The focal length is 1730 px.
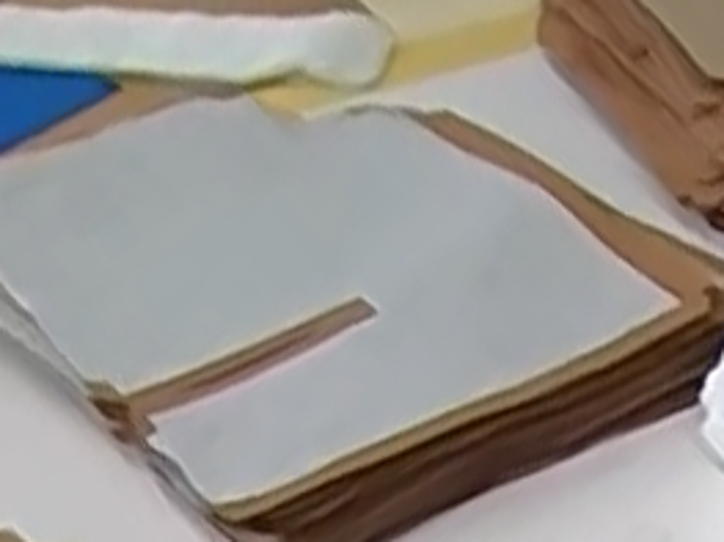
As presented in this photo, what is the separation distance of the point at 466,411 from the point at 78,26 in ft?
1.27

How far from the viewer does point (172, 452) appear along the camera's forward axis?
0.54 meters

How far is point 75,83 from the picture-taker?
31.93 inches

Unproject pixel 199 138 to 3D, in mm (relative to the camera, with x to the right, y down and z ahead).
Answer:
(-65, -53, 701)

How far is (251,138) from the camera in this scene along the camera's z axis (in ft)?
2.29

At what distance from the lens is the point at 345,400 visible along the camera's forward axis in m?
0.56

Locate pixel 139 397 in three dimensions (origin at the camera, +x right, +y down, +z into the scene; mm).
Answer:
(-73, 42, 572)

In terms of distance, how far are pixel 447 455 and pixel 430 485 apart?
0.036ft

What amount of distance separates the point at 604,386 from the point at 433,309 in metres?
0.07

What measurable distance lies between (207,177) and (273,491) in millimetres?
202

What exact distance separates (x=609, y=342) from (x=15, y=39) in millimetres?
403

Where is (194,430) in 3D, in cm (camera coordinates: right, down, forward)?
(-5.2, 5.0, 54.6)

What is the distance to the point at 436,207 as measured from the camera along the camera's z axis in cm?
62.3

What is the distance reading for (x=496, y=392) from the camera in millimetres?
550

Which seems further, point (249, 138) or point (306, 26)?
point (306, 26)

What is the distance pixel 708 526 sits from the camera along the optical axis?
0.54m

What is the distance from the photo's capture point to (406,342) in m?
0.58

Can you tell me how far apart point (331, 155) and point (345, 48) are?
0.17 meters

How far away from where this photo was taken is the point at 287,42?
0.84 meters
